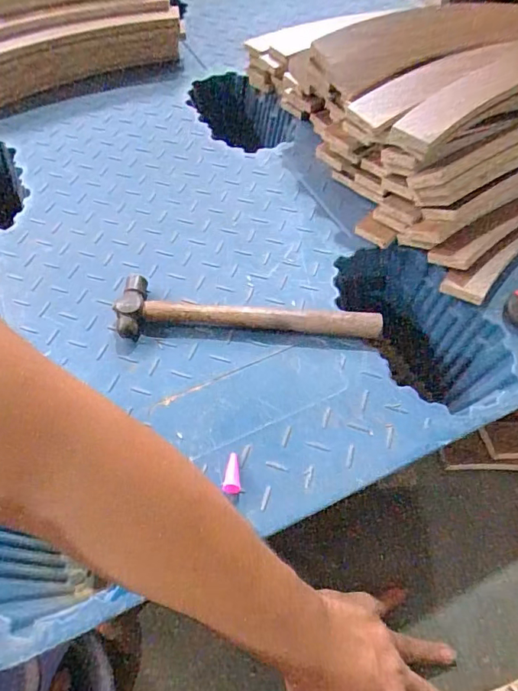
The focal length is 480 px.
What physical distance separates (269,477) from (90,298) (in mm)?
293

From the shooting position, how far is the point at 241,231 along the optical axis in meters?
0.609

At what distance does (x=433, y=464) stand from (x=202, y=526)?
0.377 meters

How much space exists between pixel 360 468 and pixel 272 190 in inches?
15.76

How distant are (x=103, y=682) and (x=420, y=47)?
2.653ft

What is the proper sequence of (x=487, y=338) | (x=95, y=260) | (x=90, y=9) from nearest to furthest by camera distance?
(x=487, y=338) < (x=95, y=260) < (x=90, y=9)

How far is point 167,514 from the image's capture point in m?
0.249

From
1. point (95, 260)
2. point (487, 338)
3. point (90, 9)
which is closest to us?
point (487, 338)

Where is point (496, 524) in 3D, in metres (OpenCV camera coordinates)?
(0.263, 0.198, 0.526)

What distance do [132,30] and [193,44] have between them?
0.483 feet

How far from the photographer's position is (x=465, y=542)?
52.0 cm

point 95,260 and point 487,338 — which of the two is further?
point 95,260

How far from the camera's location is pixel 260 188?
656 mm

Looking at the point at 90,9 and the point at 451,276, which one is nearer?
the point at 451,276

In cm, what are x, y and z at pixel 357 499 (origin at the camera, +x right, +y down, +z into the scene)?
(11.2, 17.4, 53.7)

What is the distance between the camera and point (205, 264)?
1.893 ft

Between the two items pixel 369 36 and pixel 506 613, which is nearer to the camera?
pixel 506 613

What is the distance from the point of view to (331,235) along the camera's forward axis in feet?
1.950

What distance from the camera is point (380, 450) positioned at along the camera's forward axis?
17.19 inches

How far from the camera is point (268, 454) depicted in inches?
17.21

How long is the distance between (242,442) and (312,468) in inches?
2.68

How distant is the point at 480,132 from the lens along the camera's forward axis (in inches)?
22.16

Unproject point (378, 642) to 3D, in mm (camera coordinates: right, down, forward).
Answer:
(100, 248, 398)
